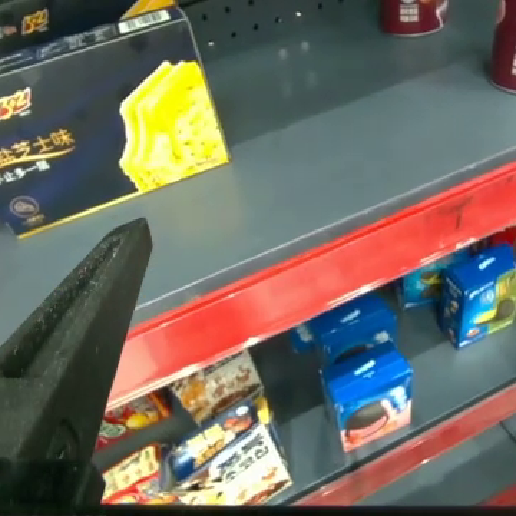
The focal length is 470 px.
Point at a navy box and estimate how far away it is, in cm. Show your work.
Location: (72, 136)
Endpoints: (44, 44), (96, 208)
Apparent size = √((96 - 44)² + (208 - 44)²) = 172 px
Physical size ≈ 10.6 cm
Distance from the camera = focal length · physical size / apparent size = 470 · 10.6 / 172 = 29.0 cm
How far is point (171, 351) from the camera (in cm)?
27.2
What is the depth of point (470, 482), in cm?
93.8
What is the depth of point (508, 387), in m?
0.637
